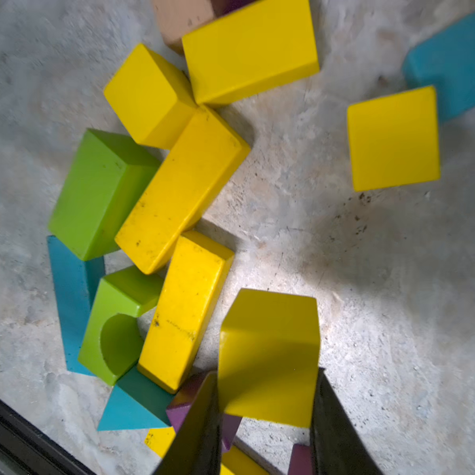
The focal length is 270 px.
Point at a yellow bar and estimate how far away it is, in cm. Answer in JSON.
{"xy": [200, 264], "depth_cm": 14.5}
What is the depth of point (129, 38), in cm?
15.2
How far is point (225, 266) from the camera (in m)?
0.15
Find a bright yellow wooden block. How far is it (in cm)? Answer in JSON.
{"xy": [393, 134], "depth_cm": 10.2}
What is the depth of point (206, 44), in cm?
12.7
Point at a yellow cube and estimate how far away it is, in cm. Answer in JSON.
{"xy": [148, 91], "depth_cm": 12.5}
